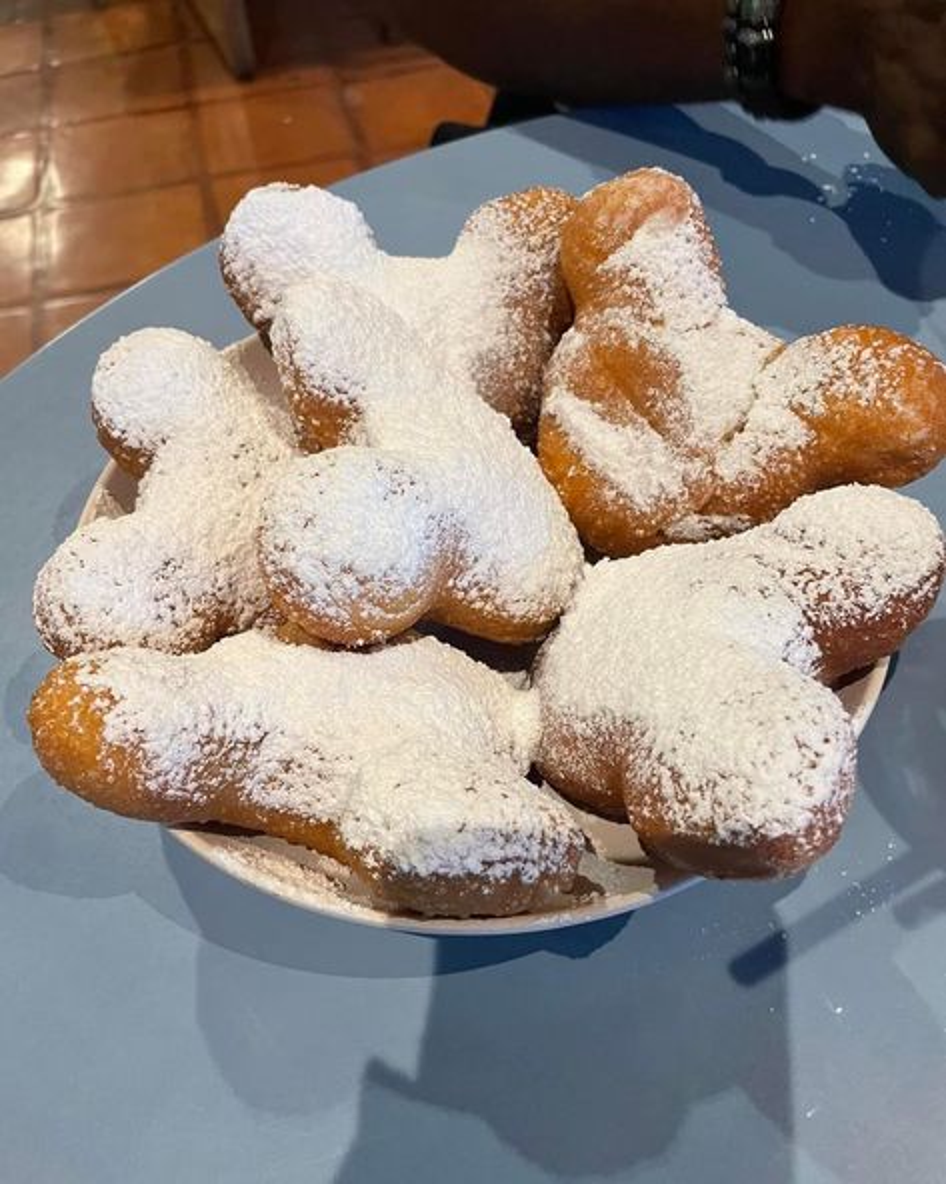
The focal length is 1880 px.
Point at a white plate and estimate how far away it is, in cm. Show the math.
Position in the image: (339, 891)
Endpoints: (81, 519), (651, 903)
Size in pixels = √((651 - 81)² + (903 - 519)²) = 687 px
Actual size ≈ 17.2 cm
Depth = focal length × actual size / size in pixels = 1880 × 17.2 / 687 = 47.1 cm
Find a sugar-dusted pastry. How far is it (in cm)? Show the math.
Position in the image: (323, 763)
Endpoints: (39, 695), (579, 831)
Size in pixels = √((579 - 39)² + (831 - 695)²) = 557 px
Actual size ≈ 13.9 cm
Depth = focal length × actual size / size in pixels = 1880 × 13.9 / 557 = 46.9 cm
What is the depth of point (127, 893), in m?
0.553
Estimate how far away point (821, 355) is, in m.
0.524
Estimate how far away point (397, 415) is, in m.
0.516
